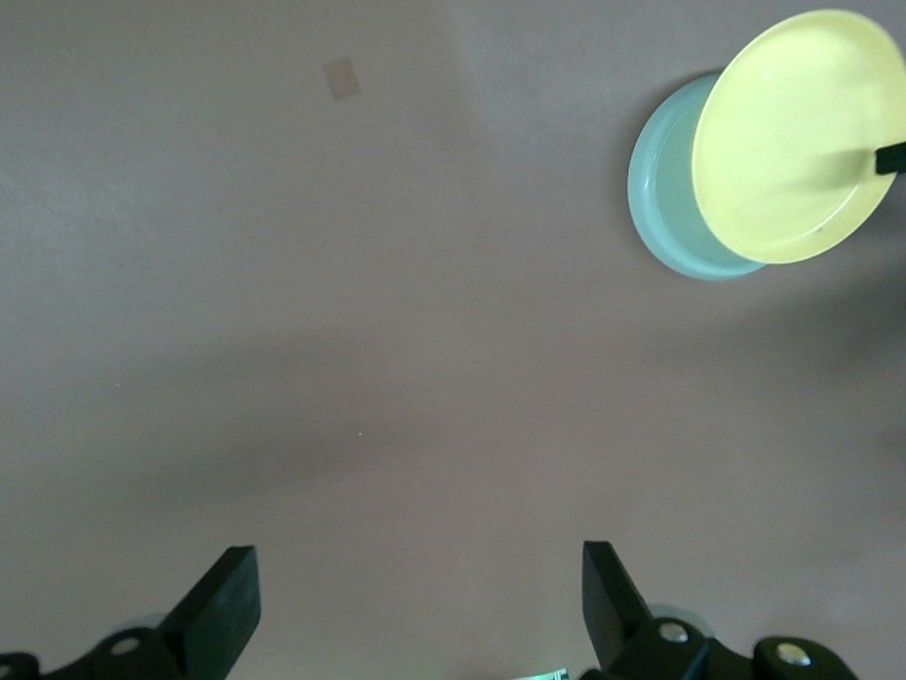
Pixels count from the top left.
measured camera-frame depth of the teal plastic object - 46.9 cm
